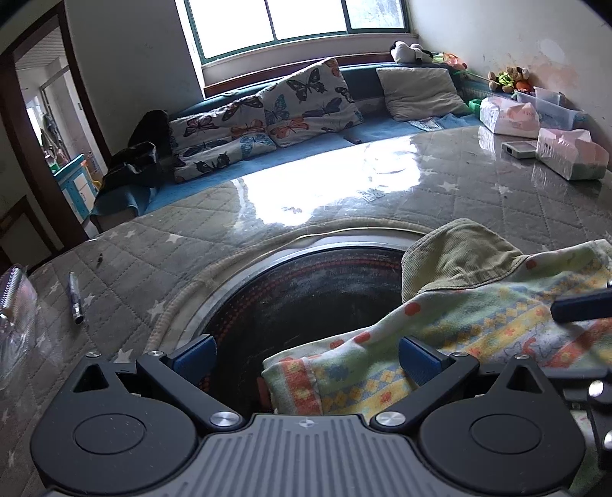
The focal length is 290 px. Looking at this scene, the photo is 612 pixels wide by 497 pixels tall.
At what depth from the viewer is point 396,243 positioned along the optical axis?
24.1 cm

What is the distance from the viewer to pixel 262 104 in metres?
1.445

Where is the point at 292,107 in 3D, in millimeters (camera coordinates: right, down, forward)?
(-93, -949, 1484)

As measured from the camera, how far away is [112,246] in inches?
13.68

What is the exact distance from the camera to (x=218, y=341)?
0.656 ft

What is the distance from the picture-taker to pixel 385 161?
1.193 ft

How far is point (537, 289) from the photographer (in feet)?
0.475

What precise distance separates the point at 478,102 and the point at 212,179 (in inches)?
68.31

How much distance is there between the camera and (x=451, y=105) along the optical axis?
1463mm

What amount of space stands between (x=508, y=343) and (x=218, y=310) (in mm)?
208

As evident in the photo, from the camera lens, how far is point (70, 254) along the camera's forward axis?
14.60 inches

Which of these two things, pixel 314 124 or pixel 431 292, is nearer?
pixel 431 292

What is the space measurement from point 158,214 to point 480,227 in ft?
1.372

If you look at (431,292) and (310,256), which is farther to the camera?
(310,256)

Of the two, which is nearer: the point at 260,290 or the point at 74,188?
the point at 260,290

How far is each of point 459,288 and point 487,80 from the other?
7.101 feet

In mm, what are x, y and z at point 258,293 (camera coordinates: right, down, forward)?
(-41, 20, 229)
